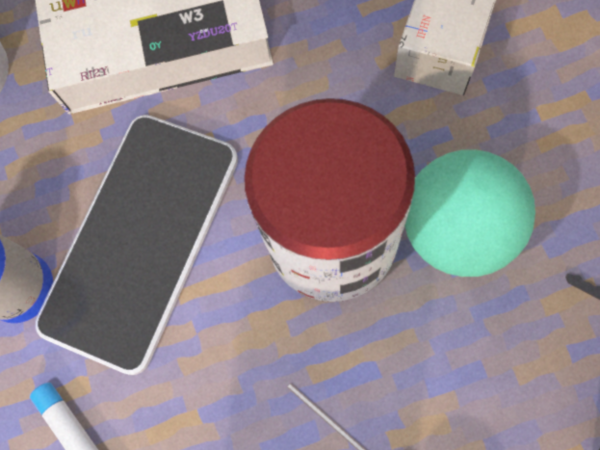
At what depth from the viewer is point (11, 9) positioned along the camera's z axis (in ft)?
1.51

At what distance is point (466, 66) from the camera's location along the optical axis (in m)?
0.39

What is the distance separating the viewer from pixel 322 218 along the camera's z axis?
0.29 meters

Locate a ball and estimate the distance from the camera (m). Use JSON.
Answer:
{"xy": [470, 213], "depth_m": 0.335}

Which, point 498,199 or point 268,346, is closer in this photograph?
point 498,199

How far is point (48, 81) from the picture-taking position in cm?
40.7

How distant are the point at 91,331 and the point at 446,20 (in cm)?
26.7

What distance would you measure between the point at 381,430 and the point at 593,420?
111 mm

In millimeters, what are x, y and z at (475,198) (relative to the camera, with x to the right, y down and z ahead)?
(84, -13, 335)

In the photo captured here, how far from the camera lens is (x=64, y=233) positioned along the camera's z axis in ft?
1.36

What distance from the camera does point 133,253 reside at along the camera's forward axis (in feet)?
1.31

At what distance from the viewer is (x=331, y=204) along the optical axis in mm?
293

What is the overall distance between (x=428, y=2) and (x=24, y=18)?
26.1cm

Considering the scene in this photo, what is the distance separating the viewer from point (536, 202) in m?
0.40

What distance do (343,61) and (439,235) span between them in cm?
14.7

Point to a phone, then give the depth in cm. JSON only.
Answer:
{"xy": [137, 244], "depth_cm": 40.0}

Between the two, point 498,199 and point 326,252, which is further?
point 498,199

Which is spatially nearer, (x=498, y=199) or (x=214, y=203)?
(x=498, y=199)

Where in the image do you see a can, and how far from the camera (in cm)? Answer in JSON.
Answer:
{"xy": [330, 196], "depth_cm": 29.4}

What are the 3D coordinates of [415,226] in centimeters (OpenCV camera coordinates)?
(5.9, 0.1, 35.4)
